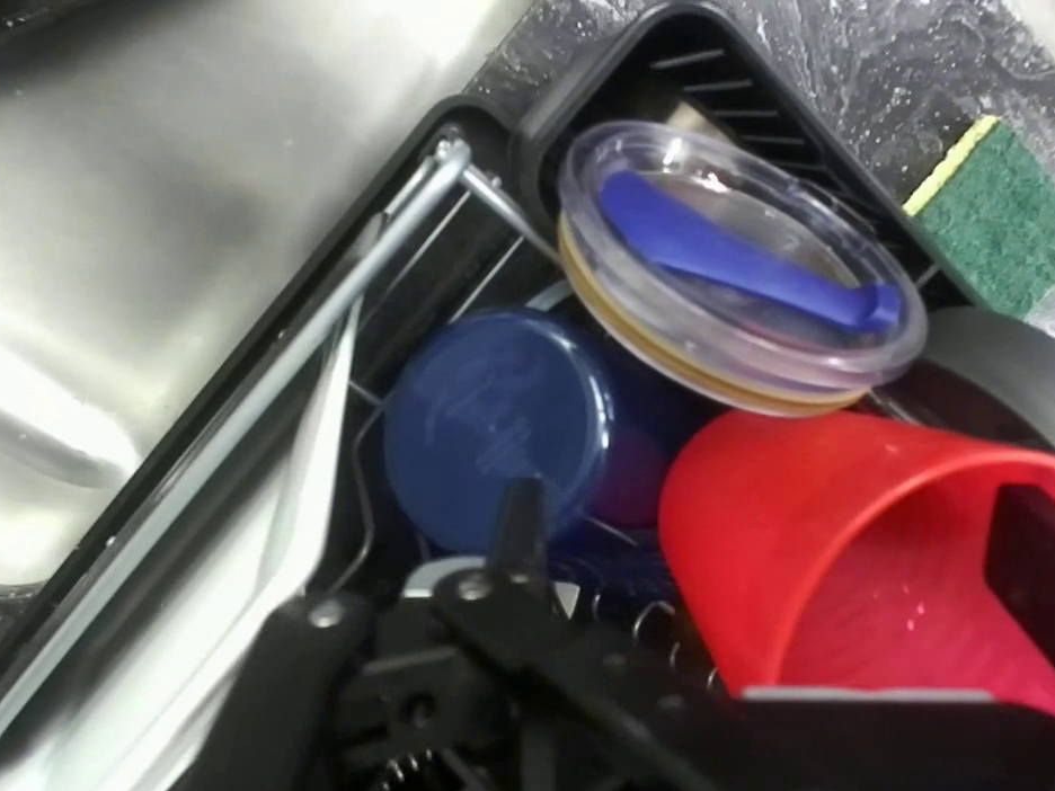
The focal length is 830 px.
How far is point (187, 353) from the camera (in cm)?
46.2
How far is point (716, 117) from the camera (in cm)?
20.6
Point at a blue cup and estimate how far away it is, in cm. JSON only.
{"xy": [523, 401], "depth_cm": 18.4}
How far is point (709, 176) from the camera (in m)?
0.20
